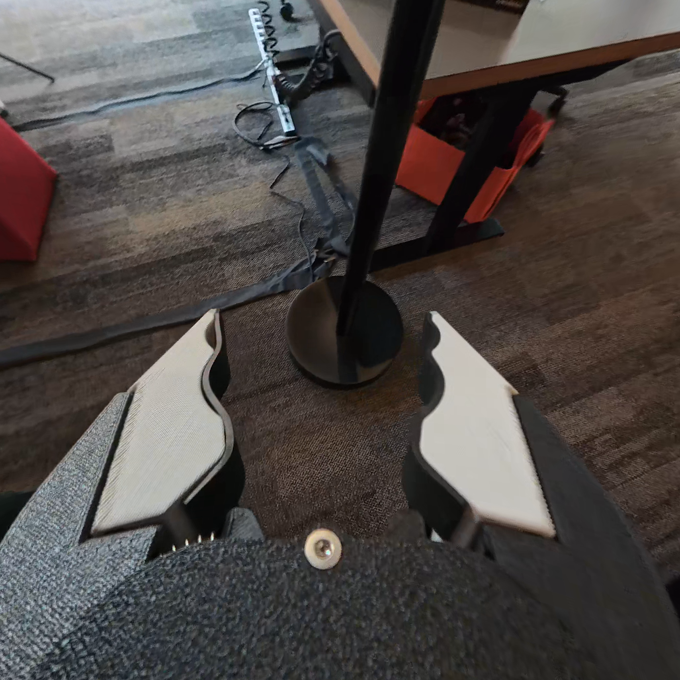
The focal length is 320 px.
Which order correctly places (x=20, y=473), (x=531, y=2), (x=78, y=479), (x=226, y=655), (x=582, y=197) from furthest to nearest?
(x=582, y=197), (x=20, y=473), (x=531, y=2), (x=78, y=479), (x=226, y=655)

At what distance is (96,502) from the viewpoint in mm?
59

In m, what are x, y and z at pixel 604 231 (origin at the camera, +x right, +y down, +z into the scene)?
(1.047, -0.434, 1.348)

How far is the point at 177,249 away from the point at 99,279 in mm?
284

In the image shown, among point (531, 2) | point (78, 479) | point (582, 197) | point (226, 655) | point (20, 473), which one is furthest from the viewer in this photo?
point (582, 197)

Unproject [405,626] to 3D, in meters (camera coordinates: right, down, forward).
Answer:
(0.009, 0.039, 0.044)

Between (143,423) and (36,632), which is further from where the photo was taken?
(143,423)

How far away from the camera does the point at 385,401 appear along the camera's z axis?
1.016m

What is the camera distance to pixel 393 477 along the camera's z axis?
0.936m

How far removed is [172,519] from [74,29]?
2576 millimetres

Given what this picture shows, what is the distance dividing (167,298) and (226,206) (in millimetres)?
440

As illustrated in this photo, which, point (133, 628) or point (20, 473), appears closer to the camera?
point (133, 628)

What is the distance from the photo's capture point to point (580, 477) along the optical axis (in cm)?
7.0

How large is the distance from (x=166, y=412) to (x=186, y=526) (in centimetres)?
2.9

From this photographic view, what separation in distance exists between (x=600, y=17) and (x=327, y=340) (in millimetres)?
885

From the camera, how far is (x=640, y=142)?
1.570 meters

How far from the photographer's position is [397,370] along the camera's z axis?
105.8 cm

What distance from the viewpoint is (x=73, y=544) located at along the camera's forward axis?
53 millimetres

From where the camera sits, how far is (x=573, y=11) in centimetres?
64.6

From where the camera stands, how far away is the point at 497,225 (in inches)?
50.26

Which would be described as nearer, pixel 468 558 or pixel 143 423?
pixel 468 558

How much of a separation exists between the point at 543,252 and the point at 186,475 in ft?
4.954

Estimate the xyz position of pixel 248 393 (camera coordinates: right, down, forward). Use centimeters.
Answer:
(-29.0, 16.9, 98.6)
